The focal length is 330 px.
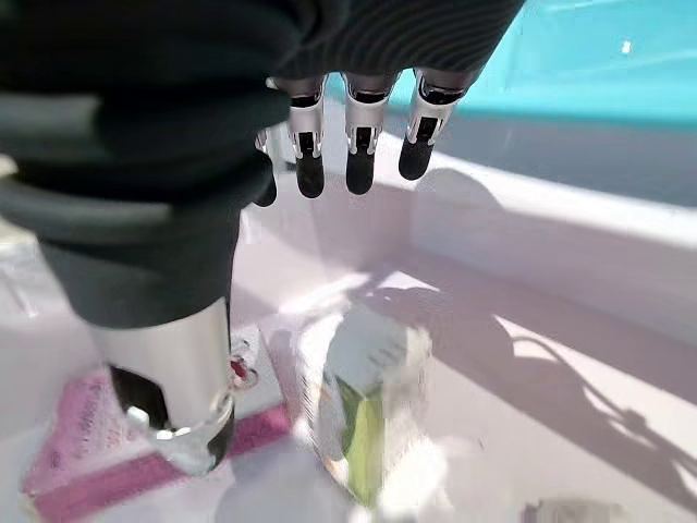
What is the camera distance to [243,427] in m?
0.177

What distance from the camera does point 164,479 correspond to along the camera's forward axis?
0.170 metres

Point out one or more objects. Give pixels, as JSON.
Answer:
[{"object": "small white-and-green medicine pack", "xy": [365, 418]}]

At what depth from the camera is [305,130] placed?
144 mm

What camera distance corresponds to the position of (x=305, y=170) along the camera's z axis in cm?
16.0

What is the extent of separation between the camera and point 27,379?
192 millimetres

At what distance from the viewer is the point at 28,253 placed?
177 mm

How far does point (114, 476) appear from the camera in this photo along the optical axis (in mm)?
158

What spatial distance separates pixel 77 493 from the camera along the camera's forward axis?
0.496 feet
